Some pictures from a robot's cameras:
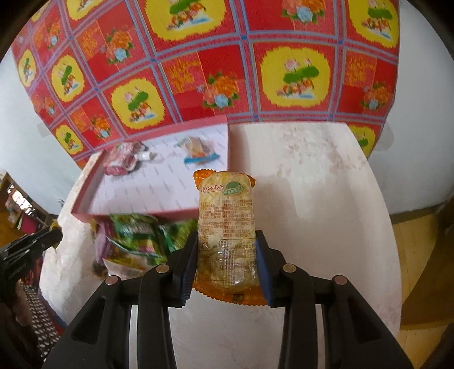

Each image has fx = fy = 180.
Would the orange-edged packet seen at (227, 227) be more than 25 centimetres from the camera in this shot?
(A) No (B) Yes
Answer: (A) No
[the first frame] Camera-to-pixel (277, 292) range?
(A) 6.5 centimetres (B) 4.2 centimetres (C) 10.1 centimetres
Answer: (A) 6.5 centimetres
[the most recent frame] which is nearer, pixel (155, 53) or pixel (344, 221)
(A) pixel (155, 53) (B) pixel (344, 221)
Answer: (B) pixel (344, 221)
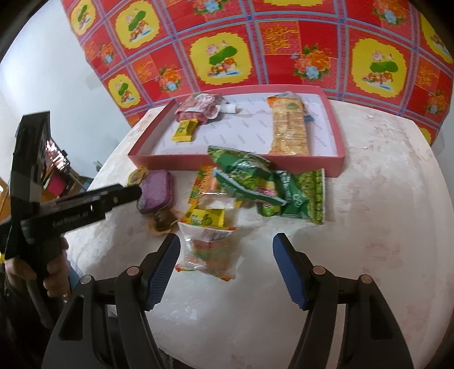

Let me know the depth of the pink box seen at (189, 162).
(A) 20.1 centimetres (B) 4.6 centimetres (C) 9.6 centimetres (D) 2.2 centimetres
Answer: (A) 20.1 centimetres
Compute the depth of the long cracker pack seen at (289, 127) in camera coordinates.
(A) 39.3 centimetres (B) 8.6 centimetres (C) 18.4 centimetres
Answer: (C) 18.4 centimetres
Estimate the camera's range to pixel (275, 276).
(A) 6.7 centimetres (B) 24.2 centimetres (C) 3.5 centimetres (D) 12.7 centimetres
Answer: (D) 12.7 centimetres
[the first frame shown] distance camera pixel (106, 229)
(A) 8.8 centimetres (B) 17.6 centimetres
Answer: (B) 17.6 centimetres
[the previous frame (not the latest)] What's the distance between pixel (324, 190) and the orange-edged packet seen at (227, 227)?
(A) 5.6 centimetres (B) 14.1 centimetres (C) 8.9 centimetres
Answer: (B) 14.1 centimetres
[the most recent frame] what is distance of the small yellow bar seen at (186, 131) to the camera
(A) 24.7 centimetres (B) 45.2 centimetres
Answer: (A) 24.7 centimetres
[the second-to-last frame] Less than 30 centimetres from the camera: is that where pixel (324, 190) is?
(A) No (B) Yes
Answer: (B) Yes
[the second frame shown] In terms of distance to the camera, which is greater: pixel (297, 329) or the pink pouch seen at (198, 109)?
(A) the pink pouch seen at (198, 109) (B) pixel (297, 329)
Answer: (A) the pink pouch seen at (198, 109)
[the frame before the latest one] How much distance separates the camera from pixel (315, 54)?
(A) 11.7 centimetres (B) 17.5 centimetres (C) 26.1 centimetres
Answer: (B) 17.5 centimetres
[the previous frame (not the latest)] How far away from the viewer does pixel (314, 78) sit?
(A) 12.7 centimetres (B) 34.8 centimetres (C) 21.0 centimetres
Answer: (C) 21.0 centimetres
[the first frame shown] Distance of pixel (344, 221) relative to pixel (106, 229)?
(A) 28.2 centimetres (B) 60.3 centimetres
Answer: (A) 28.2 centimetres
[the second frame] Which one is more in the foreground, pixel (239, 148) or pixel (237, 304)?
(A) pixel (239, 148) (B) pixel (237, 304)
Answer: (B) pixel (237, 304)
